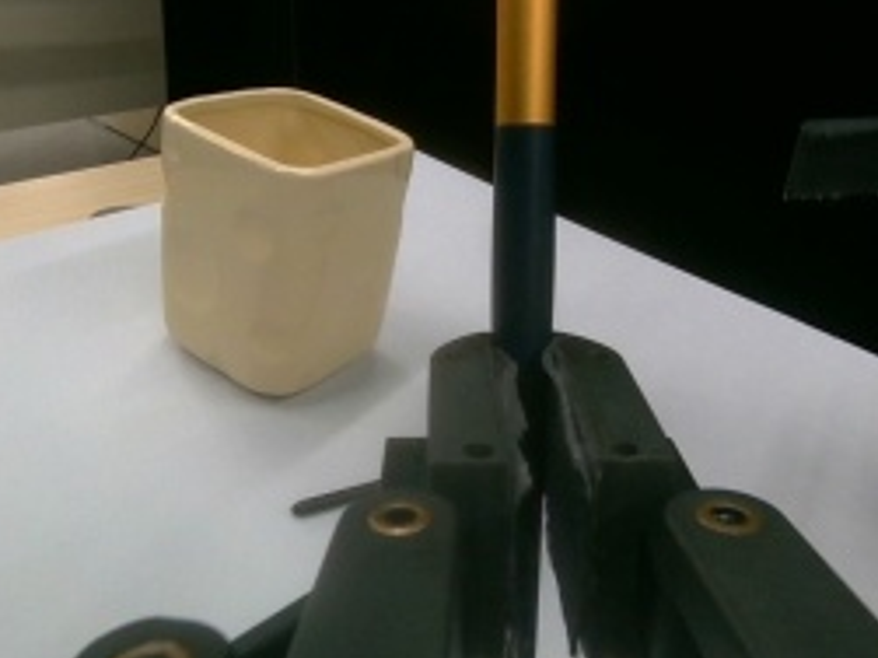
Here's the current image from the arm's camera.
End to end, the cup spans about 5.5 inches.
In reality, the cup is 3.8 inches wide.
